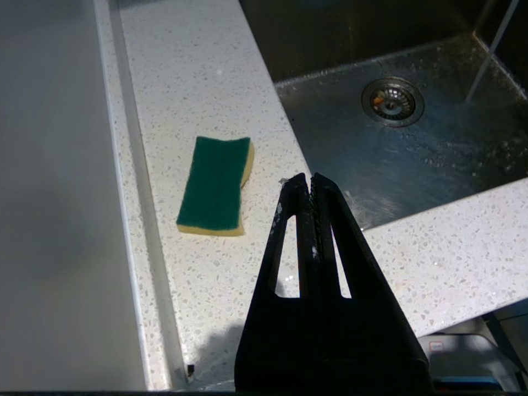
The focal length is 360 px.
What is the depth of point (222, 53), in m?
0.47
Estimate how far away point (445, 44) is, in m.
0.72
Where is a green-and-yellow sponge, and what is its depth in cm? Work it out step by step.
Pixel: (216, 183)
Opposite edges: (187, 181), (242, 188)
Size in the image = √((242 − 187)² + (188 − 181)²) = 55 px
True size ≈ 5.9 cm
Distance from the camera = focal length × true size ÷ size in the image = 360 × 5.9 ÷ 55 = 38.6 cm
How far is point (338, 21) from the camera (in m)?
0.62
